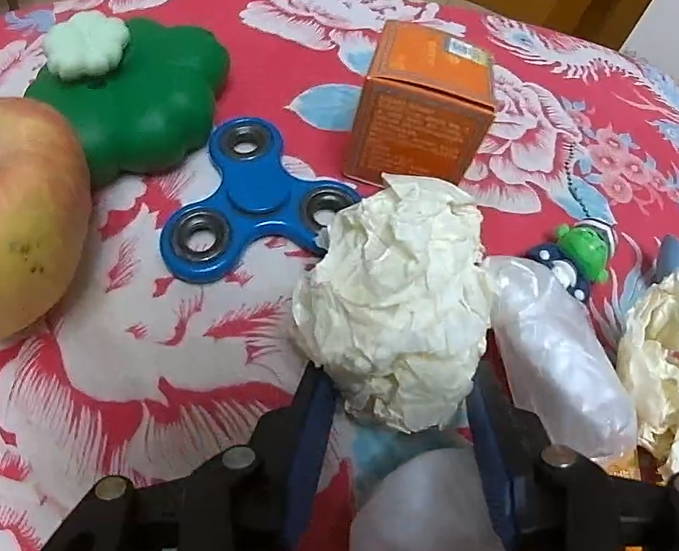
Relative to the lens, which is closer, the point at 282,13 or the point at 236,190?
the point at 236,190

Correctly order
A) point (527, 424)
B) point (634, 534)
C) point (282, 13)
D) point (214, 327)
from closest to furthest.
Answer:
point (634, 534), point (527, 424), point (214, 327), point (282, 13)

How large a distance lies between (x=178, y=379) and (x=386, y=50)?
12.4 centimetres

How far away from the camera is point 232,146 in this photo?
0.16m

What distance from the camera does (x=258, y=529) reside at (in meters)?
0.07

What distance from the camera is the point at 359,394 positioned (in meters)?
0.11

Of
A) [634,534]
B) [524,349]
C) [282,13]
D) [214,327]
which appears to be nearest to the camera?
[634,534]

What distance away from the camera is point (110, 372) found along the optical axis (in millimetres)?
124

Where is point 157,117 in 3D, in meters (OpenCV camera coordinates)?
(-0.068, -0.056, 0.145)

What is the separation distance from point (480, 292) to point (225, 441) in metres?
0.08

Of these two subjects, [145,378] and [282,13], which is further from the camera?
[282,13]

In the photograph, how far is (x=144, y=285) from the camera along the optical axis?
0.455ft

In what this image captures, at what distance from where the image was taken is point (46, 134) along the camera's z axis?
0.10m

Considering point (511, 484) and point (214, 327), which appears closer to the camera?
point (511, 484)

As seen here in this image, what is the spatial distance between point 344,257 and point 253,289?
0.05m

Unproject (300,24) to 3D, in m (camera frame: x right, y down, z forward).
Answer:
(-0.026, -0.140, 0.221)

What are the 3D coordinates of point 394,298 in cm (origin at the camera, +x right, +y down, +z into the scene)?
(1.2, 0.5, 9.8)

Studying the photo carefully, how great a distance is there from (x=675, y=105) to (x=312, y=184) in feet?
1.00

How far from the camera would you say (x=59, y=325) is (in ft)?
0.42

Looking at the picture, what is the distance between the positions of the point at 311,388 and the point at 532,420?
2.08 inches

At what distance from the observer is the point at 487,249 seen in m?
0.16

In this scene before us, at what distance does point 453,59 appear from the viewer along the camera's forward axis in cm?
13.8

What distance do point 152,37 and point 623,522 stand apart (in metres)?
0.23
